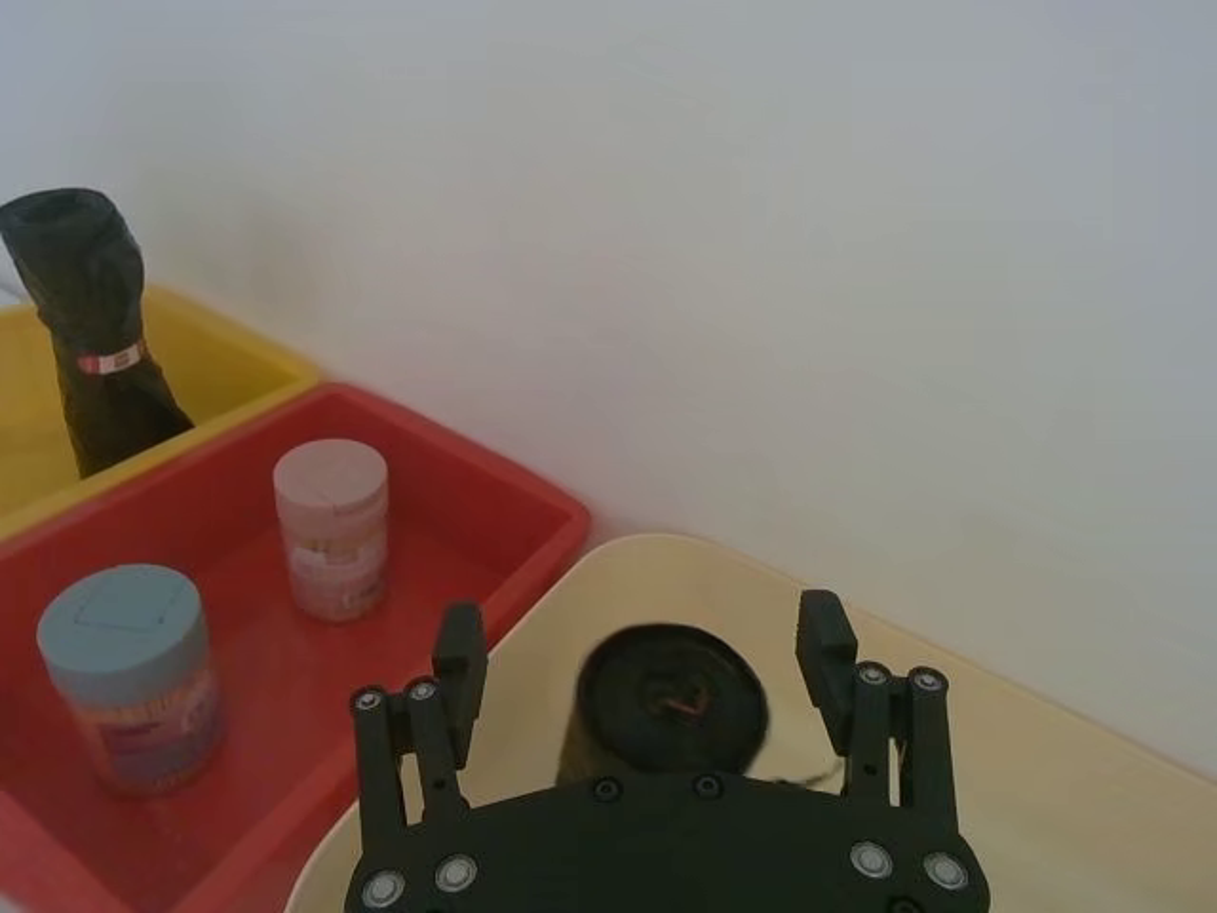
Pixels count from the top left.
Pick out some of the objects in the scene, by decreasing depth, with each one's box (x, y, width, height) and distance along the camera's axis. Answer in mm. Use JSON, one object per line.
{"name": "yellow plastic tray", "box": [0, 287, 319, 253], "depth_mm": 442}
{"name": "red plastic tray", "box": [0, 384, 589, 529], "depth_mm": 395}
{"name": "black plastic bag roll", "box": [0, 188, 192, 289], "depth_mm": 325}
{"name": "jar with pink lid", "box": [274, 439, 114, 183], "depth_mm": 324}
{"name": "beige plastic tray", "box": [287, 534, 930, 379], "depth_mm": 307}
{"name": "jar with blue lid", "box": [38, 565, 183, 230], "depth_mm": 248}

